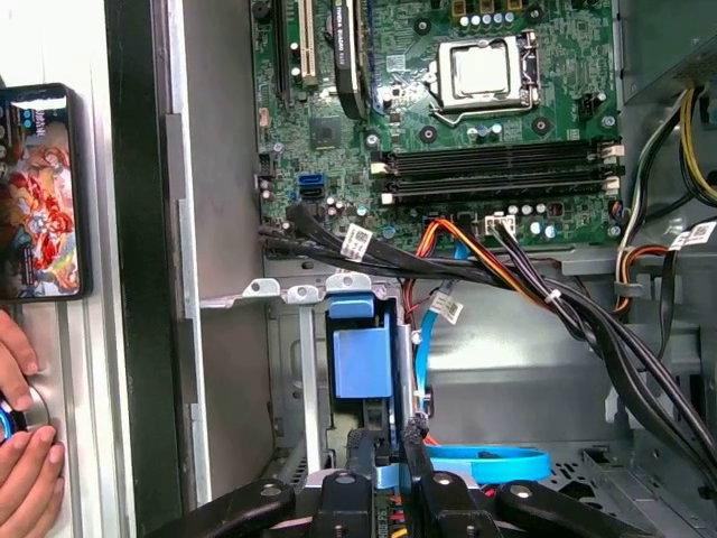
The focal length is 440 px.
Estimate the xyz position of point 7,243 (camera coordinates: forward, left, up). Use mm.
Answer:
(342, 274, 24)

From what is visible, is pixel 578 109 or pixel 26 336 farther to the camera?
pixel 26 336

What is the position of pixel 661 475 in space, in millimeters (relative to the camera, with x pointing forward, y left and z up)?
(266, -184, -122)

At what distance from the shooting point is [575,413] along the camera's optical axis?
1.025 ft

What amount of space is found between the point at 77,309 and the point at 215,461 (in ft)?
0.711

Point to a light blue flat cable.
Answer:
(482, 462)

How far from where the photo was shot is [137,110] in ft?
0.518

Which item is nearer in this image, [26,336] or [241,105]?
[241,105]

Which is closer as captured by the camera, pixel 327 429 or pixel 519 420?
pixel 327 429

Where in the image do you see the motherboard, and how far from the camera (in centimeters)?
(448, 124), 29.9 centimeters

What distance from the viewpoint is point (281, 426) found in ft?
1.075

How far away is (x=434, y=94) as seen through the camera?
0.301 m

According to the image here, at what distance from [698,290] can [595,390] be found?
4.67 inches

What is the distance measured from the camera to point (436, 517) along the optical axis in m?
0.092

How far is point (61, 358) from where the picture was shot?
35.4cm

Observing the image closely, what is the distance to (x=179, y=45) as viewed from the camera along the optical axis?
16.4cm

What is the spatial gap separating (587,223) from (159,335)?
0.877ft

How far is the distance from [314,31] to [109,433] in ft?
1.126

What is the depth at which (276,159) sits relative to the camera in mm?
311

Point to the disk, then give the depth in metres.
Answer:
(361, 361), 0.169 metres
